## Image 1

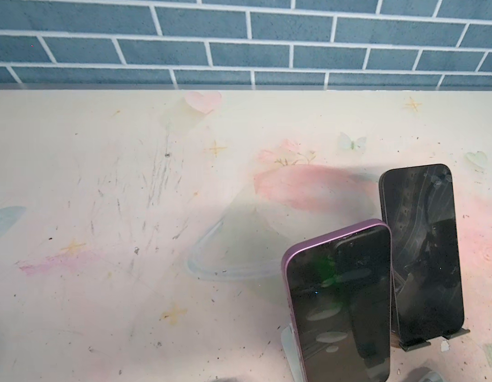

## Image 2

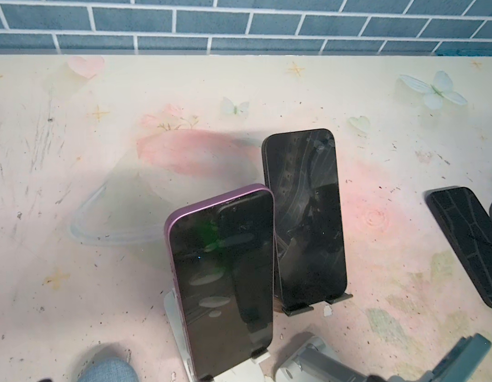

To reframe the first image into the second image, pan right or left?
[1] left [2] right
[2]
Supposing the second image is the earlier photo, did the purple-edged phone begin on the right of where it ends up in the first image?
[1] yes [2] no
[2]
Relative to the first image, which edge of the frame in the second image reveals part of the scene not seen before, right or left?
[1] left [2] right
[2]
